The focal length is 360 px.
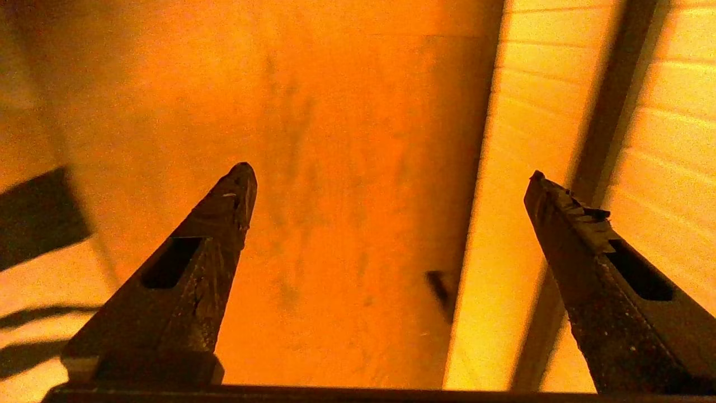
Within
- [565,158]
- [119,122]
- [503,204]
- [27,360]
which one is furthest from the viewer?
[27,360]

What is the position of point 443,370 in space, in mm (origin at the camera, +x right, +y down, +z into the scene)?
(150, 305, 667)

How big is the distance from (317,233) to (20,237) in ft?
1.146

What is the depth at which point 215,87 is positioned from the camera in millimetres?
397

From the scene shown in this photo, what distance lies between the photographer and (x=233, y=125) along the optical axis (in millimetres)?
417

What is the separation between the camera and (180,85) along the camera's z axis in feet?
1.280

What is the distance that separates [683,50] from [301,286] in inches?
18.78

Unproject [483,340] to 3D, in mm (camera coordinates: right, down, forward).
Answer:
(123, 137, 365)

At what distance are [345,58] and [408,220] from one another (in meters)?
0.231

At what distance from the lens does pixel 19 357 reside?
0.487m

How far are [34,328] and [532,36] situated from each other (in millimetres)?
658

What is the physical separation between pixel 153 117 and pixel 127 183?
8.8 centimetres

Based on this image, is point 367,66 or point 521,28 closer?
point 521,28

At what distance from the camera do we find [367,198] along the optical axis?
1.602 feet

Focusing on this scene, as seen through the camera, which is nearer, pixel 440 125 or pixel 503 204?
pixel 503 204

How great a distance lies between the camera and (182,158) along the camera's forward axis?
0.423 meters

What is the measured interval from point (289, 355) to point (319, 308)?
103 mm

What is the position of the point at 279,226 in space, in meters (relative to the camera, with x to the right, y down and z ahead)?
(-0.109, 0.031, 0.484)

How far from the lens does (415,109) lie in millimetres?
449

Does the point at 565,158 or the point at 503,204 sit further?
the point at 503,204

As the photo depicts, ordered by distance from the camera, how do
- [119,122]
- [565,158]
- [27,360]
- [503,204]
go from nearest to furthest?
[565,158] → [503,204] → [119,122] → [27,360]

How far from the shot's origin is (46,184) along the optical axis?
0.407 meters

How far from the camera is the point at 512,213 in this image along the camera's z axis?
0.302m
